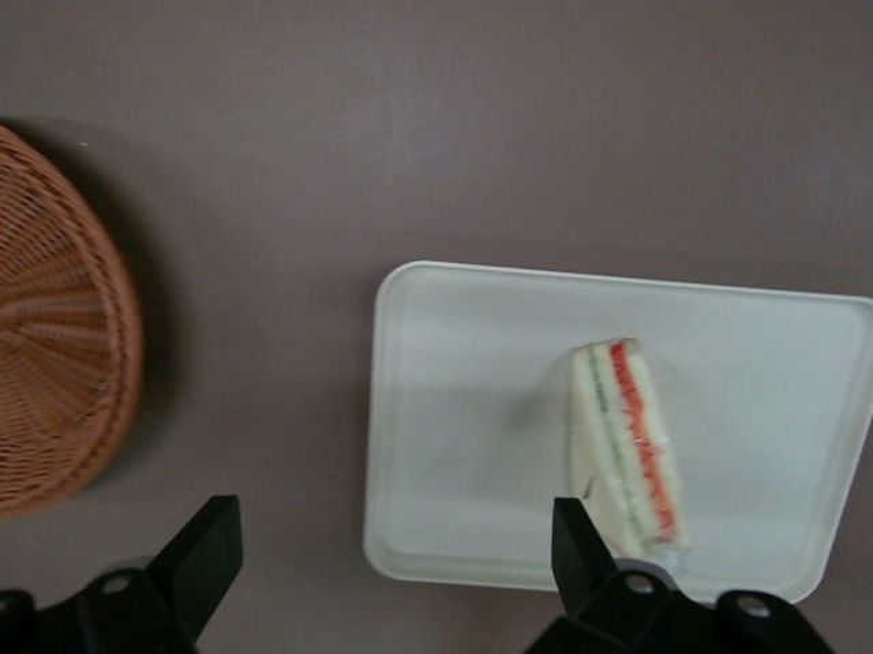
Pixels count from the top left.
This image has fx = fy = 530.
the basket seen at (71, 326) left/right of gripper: left
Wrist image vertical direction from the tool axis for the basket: up
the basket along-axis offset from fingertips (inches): 9
